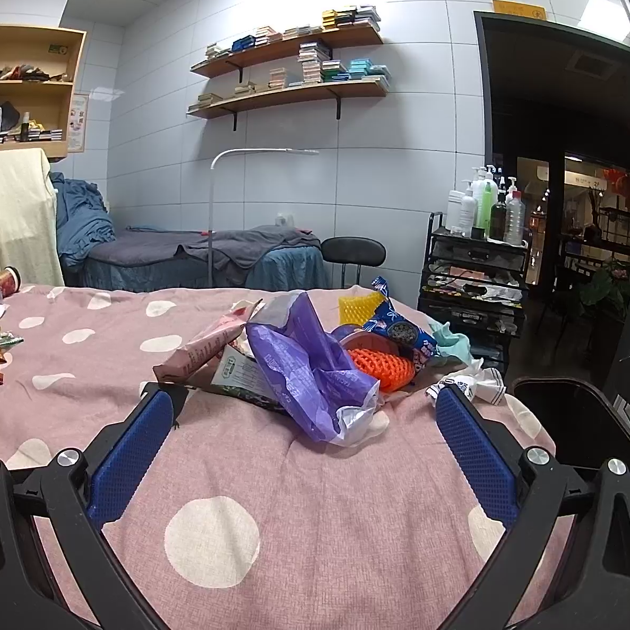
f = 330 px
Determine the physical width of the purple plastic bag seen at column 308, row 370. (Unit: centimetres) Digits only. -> 7.6
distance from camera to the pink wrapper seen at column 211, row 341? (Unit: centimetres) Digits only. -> 30.0
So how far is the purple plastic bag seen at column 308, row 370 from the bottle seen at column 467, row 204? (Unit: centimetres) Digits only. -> 101.1
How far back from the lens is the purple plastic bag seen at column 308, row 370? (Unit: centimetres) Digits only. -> 28.3
